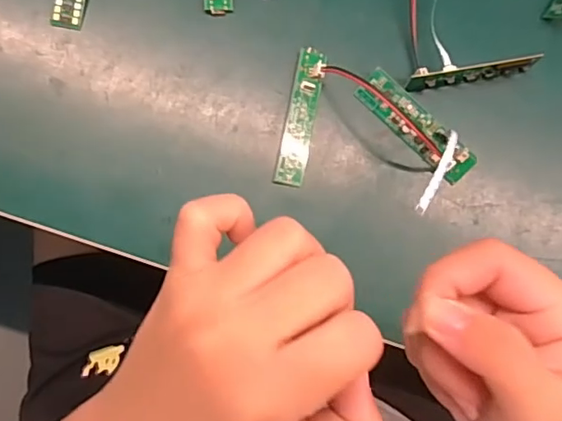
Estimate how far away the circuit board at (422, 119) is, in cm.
33.2
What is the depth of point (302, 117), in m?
0.325
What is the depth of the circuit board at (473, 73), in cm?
33.3
